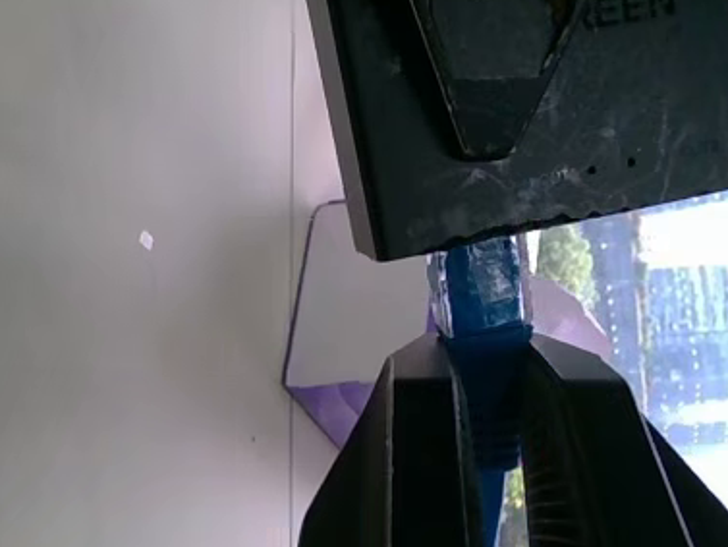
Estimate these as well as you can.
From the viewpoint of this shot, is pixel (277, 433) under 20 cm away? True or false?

false

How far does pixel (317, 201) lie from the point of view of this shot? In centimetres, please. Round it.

approximately 38 cm

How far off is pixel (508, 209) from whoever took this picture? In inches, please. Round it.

approximately 3 in

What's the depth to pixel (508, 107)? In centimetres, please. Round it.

approximately 8 cm

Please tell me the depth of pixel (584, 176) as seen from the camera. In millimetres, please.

approximately 80 mm

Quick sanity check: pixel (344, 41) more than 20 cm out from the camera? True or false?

false

